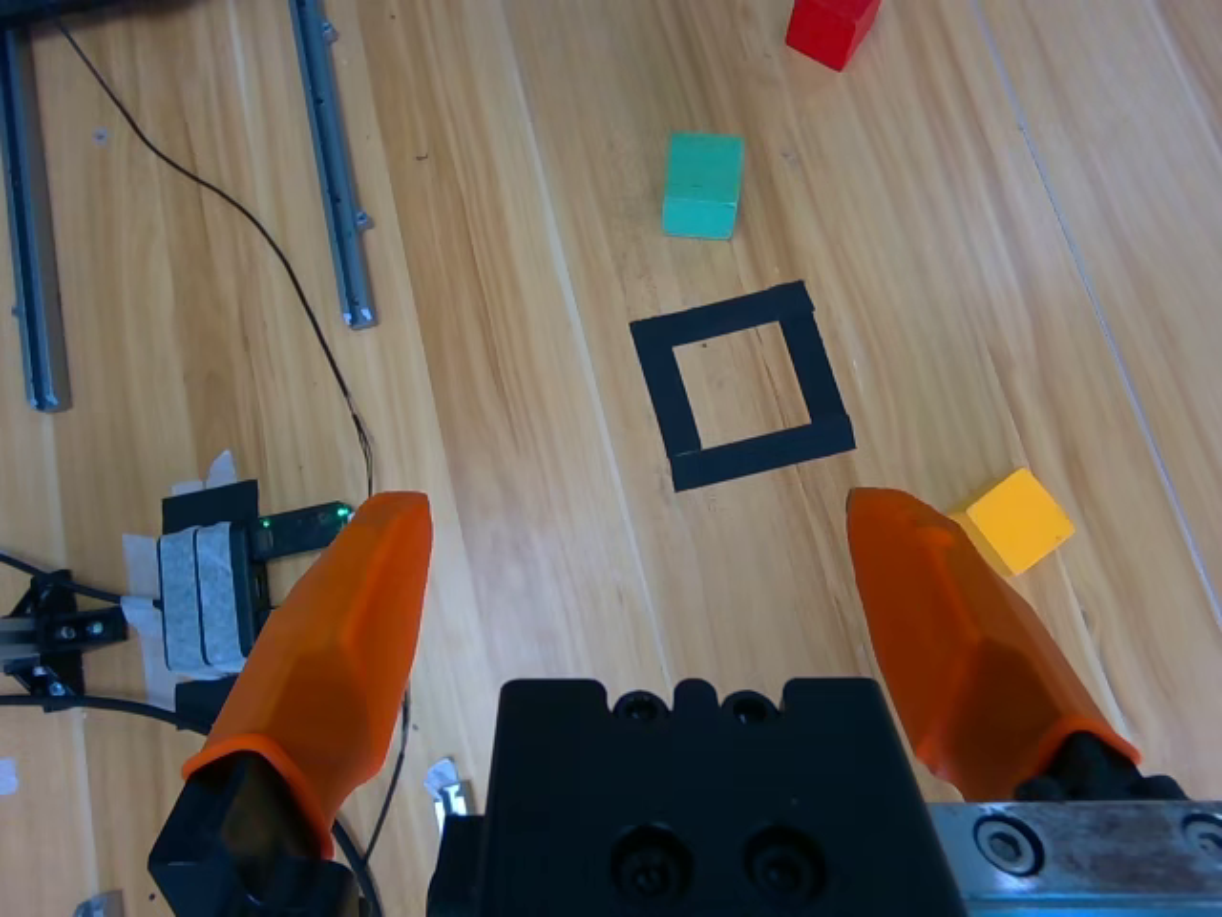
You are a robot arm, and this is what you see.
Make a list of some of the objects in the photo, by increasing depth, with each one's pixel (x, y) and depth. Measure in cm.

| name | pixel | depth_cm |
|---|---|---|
| metal rail | [1011, 858] | 7.4 |
| yellow cube | [1014, 526] | 35.9 |
| black electronic device | [216, 600] | 39.2 |
| black plastic bracket | [44, 640] | 39.2 |
| green cube | [703, 180] | 40.0 |

